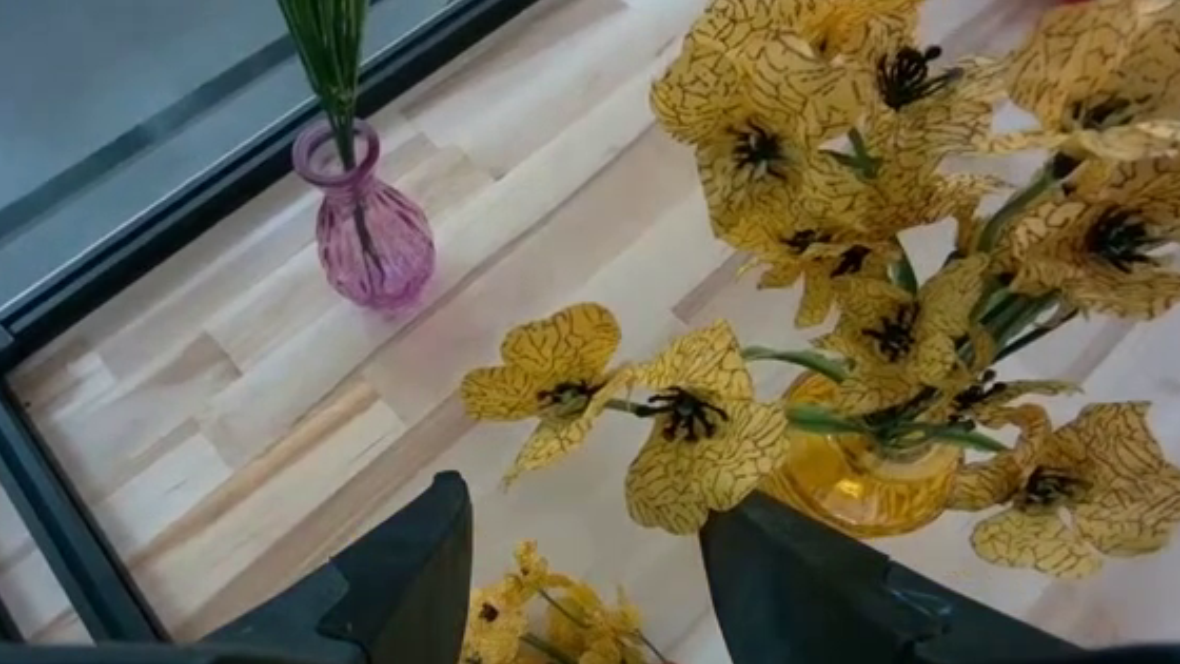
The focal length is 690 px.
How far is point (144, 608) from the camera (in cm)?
32.1
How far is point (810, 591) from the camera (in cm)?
7.2
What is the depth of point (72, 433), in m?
0.365
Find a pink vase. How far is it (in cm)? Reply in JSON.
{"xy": [374, 230], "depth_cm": 32.5}
